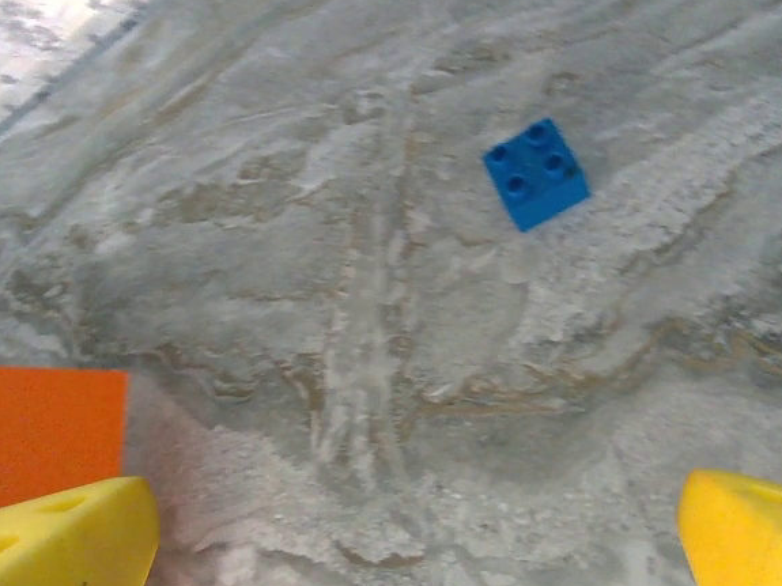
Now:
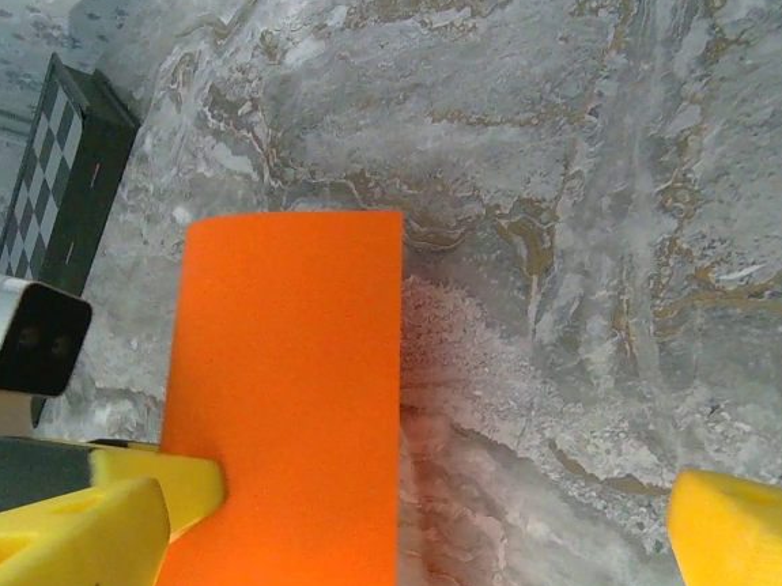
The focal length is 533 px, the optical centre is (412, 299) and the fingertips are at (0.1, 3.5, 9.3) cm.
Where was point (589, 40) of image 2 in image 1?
[335, 240]
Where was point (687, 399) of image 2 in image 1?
[422, 484]
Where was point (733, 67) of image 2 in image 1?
[420, 259]
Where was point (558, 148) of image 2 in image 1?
[321, 315]
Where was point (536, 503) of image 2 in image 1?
out of view
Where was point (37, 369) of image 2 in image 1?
out of view
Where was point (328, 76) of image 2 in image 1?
[137, 263]
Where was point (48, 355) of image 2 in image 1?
out of view
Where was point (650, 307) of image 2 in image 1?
[392, 422]
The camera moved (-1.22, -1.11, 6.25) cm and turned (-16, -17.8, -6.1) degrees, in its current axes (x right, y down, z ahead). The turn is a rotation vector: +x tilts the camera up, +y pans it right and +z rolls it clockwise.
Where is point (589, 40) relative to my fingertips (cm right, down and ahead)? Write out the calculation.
Same point in image 1: (335, 240)
Lens distortion: small
With the camera's turn undone = (335, 240) rotated by (16, 17.8, 6.1) degrees = (519, 79)
Parallax in x = 519 - 589 = -70 px
Pixels from centre = 519 - 412 = 107 px
Depth = (focal length * move right - pixels from centre * move ahead) / parallax = (533 * (-1.22) - 107 * 6.25) / (-70) = (-650.26 - 668.75) / (-70) = -1319.01 / (-70) = 18.8 cm
Right of the camera = (x - centre x) * depth / focal length = (589 - 412) * 18.8 / 533 = 6.2 cm
Down from the camera = (y - centre y) * depth / focal length = (40 - 299) * 18.8 / 533 = -9.1 cm
From the fingertips = (right, down, depth) - fingertips = (6.2, -9.1, 18.8) - (0.1, 3.5, 9.3) = (6.1, -12.6, 9.5) cm
Would the fingertips close on that exact spot? no
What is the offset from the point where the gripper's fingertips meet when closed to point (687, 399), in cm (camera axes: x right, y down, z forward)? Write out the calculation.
Same point in image 1: (422, 484)
Lens distortion: small
With the camera's turn undone = (422, 484) rotated by (16, 17.8, 6.1) degrees = (577, 341)
Parallax in x = 577 - 687 = -110 px
Pixels from centre = 577 - 412 = 165 px
Depth = (focal length * move right - pixels from centre * move ahead) / parallax = (533 * (-1.22) - 165 * 6.25) / (-110) = (-650.26 - 1031.25) / (-110) = -1681.51 / (-110) = 15.3 cm
Right of the camera = (x - centre x) * depth / focal length = (687 - 412) * 15.3 / 533 = 7.9 cm
Down from the camera = (y - centre y) * depth / focal length = (399 - 299) * 15.3 / 533 = 2.9 cm
From the fingertips = (right, down, depth) - fingertips = (7.9, 2.9, 15.3) - (0.1, 3.5, 9.3) = (7.8, -0.6, 6.0) cm
Would the fingertips close on that exact spot? no
